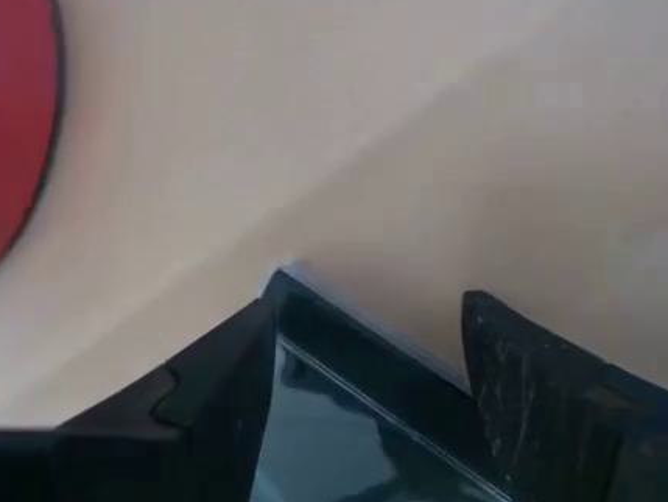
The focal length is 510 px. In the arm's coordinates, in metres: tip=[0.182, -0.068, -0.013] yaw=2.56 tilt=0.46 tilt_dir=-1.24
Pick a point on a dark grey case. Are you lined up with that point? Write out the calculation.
Dark grey case: pixel (349, 441)
Where the gripper would land: (387, 319)
Offset right in the picture ≈ -0.009 m
Offset up in the picture ≈ -0.030 m
Picture right, in the arm's axes = (cos(yaw), sin(yaw)) = (cos(2.56), sin(2.56)) = (-0.836, 0.549)
Picture up, in the arm's axes = (-sin(yaw), cos(yaw)) = (-0.549, -0.836)
Move = offset right × picture right + offset up × picture up = -0.009 × (-0.836, 0.549) + (-0.030) × (-0.549, -0.836) = (0.024, 0.020) m
Target = tip + move = (0.182, -0.068) + (0.024, 0.020) = (0.206, -0.048) m
Length of the move = √(0.024² + 0.020²) = 0.031 m
Lined up (within 0.02 m)? 0.031 ≥ 0.02, so no
